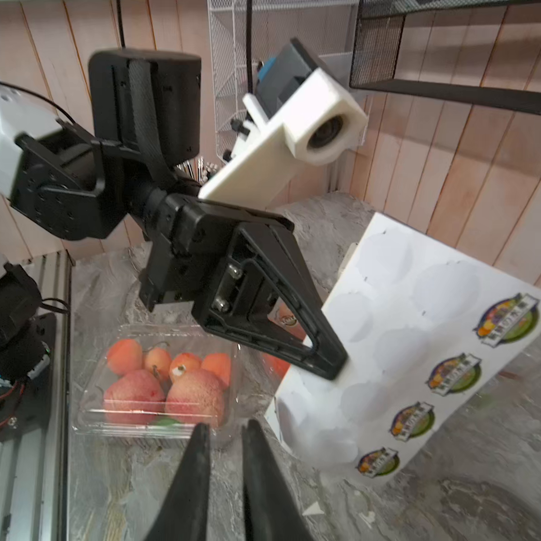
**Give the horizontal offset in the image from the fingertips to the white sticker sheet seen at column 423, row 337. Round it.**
Around 3 in to the right.

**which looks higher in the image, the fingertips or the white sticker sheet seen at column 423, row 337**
In the image, the white sticker sheet seen at column 423, row 337 appears higher than the fingertips.

